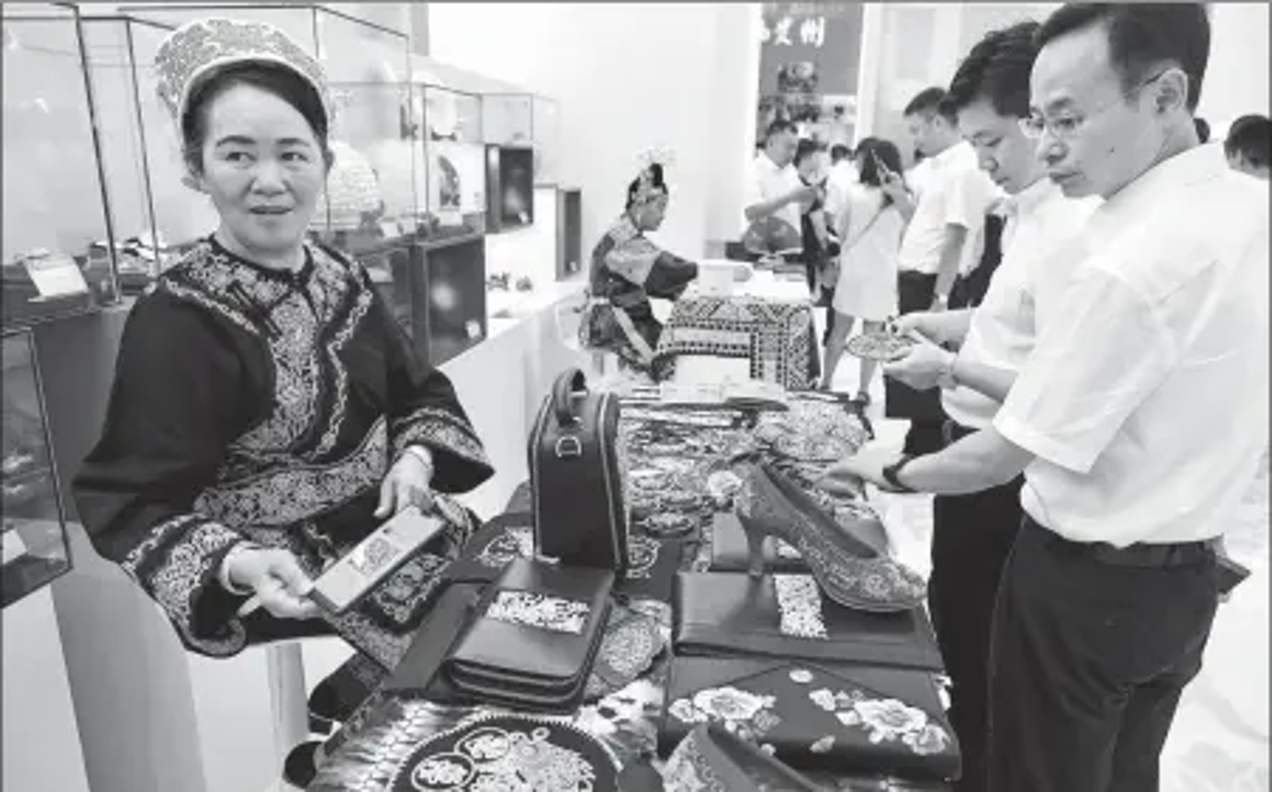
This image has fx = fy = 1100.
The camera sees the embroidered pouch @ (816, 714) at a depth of 1.1 metres.
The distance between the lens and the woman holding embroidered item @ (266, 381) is 1.2 metres.
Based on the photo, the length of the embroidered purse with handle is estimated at 0.2 metres.
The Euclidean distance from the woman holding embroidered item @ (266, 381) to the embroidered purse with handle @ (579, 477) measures 0.4 metres.
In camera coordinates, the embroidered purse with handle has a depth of 1.3 metres.
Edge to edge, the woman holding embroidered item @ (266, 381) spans 0.4 metres.
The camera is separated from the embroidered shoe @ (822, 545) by 1.3 metres.
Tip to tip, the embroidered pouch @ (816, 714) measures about 0.3 metres.
